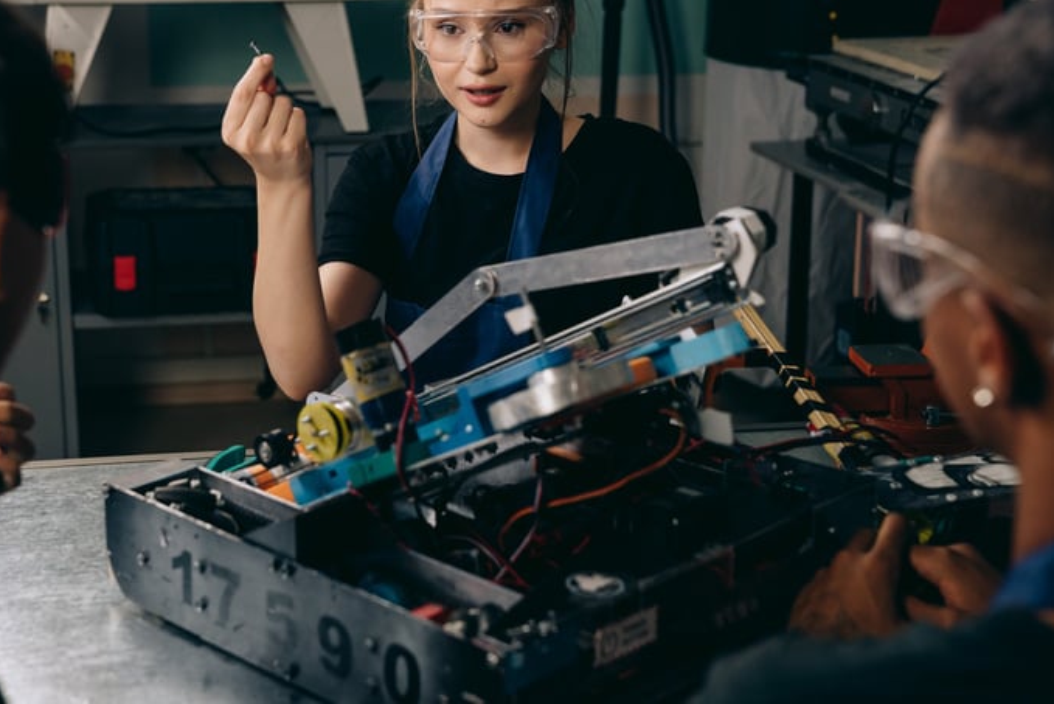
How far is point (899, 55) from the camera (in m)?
3.193
